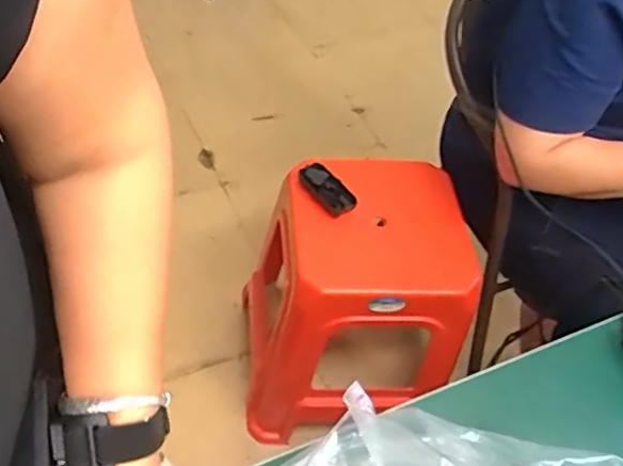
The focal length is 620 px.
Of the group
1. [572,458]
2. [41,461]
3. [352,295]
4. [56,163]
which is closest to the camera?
[56,163]

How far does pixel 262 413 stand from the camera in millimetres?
1252

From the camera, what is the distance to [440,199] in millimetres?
1099

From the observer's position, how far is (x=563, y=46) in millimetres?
839

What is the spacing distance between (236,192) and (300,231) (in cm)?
72.4

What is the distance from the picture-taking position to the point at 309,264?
97.4 centimetres

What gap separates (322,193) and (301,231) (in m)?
0.08

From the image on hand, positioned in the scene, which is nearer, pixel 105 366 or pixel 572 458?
pixel 105 366

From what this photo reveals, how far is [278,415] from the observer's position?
1212 mm

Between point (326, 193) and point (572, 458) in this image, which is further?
point (326, 193)

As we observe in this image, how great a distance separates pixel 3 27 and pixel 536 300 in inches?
39.32

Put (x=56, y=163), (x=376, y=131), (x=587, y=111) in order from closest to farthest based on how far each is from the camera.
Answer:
(x=56, y=163)
(x=587, y=111)
(x=376, y=131)

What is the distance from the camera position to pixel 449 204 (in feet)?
3.64

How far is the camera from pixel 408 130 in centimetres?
199.9

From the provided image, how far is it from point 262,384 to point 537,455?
0.82 m

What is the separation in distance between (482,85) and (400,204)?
22.7 centimetres

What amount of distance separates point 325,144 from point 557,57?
1.17 meters

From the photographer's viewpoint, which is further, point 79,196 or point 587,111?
point 587,111

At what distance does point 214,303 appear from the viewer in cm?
154.0

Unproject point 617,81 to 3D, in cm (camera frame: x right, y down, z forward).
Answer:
(38.5, -19.3, 84.1)

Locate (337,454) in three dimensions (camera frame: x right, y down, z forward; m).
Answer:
(0.018, 0.175, 0.493)

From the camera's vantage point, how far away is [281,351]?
1195mm

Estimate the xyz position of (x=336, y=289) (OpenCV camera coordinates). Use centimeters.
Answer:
(3.4, 8.8, 96.3)
